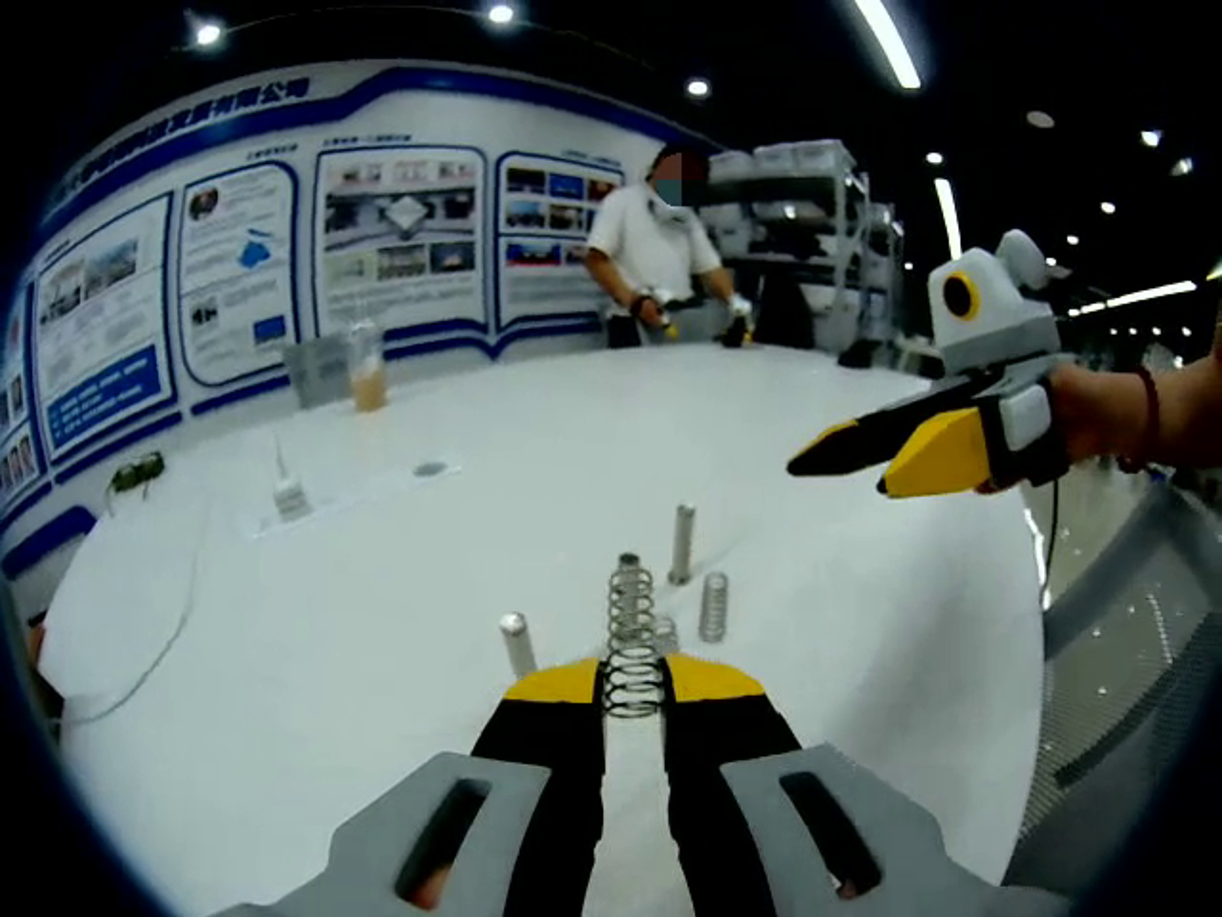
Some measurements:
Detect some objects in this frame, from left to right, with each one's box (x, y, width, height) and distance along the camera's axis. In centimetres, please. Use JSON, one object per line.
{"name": "gray mesh chair", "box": [283, 334, 68, 75], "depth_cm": 119.9}
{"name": "clear plastic bottle", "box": [349, 319, 39, 94], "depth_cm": 66.0}
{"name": "metal pin", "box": [500, 613, 37, 65], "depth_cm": 15.8}
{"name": "gray mesh chair", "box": [638, 298, 91, 48], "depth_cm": 163.2}
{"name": "metal pin", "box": [668, 504, 27, 81], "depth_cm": 26.9}
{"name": "metal storage shelf", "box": [703, 155, 183, 197], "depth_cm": 157.8}

